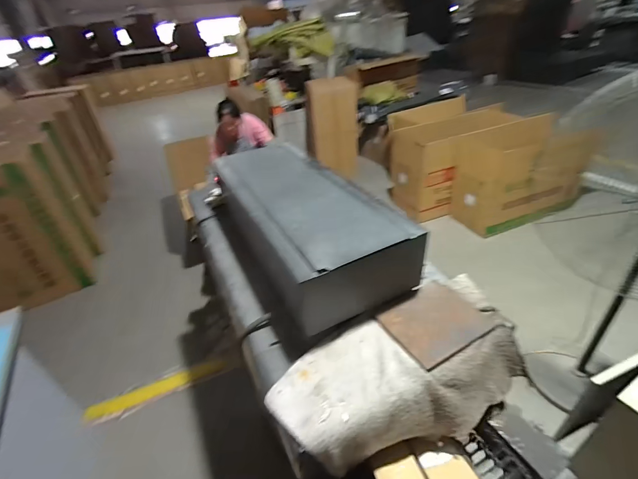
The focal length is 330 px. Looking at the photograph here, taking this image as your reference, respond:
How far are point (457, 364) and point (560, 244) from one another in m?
1.394

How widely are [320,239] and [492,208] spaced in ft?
7.213

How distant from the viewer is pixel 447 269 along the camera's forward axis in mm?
2559

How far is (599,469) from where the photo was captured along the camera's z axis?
984 mm

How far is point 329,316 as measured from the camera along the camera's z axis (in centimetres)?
75.1

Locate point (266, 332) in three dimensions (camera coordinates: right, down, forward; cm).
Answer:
(-11.8, 21.0, 74.0)

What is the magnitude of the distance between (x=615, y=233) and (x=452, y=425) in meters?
1.318

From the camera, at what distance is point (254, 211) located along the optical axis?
872 mm

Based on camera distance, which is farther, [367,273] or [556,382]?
[556,382]

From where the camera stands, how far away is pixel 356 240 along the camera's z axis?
71.4 cm

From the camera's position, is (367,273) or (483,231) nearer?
(367,273)

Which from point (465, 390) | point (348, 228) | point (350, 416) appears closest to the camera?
point (350, 416)

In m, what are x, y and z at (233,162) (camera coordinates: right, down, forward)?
(-0.295, -0.266, 1.128)

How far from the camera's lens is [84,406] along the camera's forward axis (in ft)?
5.431

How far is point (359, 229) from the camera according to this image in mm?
750

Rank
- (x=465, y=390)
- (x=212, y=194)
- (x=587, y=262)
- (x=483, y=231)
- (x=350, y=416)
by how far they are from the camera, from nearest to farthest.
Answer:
(x=350, y=416)
(x=465, y=390)
(x=212, y=194)
(x=587, y=262)
(x=483, y=231)

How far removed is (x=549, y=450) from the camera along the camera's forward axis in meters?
0.761

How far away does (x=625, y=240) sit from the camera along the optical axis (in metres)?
1.362

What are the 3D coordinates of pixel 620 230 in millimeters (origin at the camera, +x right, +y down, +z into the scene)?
(1271, -37, 1374)

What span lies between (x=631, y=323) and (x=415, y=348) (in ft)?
3.912

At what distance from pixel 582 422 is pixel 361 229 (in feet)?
3.078

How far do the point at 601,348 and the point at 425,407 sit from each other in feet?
4.401

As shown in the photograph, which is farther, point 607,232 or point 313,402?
point 607,232
